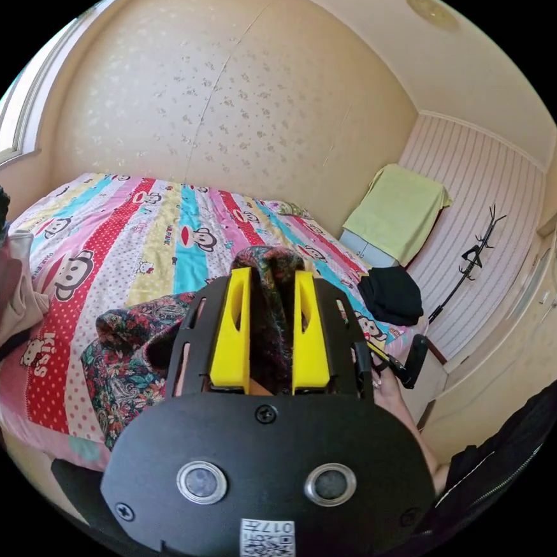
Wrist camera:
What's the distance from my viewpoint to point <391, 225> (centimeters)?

~198.7 cm

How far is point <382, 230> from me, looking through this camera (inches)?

~82.0 in

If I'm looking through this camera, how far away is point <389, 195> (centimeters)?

~201.4 cm

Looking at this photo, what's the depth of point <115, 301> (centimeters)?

~33.0 cm

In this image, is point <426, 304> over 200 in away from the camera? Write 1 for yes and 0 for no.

0

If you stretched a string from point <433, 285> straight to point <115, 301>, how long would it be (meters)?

~3.062 m

